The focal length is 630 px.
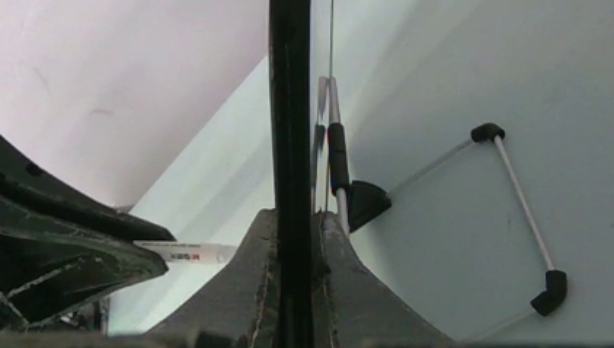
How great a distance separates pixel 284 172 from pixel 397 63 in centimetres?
52.1

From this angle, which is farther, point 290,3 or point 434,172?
point 434,172

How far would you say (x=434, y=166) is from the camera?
47.5 centimetres

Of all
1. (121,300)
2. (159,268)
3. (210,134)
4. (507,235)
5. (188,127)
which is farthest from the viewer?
(188,127)

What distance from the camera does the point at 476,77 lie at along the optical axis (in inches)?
19.63

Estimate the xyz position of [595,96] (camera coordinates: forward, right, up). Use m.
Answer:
(0.396, 0.183, 0.049)

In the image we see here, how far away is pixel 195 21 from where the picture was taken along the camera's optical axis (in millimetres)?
916

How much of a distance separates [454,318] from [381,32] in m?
0.372

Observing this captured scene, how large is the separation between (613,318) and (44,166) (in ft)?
2.847

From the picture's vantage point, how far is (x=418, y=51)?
1.932 ft

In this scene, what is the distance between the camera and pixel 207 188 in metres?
0.776

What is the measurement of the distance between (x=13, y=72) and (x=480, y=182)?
0.732 m

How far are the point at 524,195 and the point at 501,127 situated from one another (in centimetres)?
6.8

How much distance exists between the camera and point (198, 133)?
100.0cm

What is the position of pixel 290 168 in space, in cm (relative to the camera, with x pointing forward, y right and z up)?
(10.3, -0.3, 0.1)

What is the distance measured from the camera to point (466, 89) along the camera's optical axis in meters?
0.499

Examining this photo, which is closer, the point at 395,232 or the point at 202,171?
the point at 395,232

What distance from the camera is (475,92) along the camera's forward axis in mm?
491

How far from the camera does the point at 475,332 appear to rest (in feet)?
1.185

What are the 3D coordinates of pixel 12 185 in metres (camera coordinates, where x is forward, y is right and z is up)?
(0.309, -0.147, -0.006)

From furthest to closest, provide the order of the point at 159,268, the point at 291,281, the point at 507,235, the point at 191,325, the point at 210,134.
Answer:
the point at 210,134, the point at 507,235, the point at 159,268, the point at 291,281, the point at 191,325

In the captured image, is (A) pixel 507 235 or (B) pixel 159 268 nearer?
(B) pixel 159 268

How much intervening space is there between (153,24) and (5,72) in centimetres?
22.4
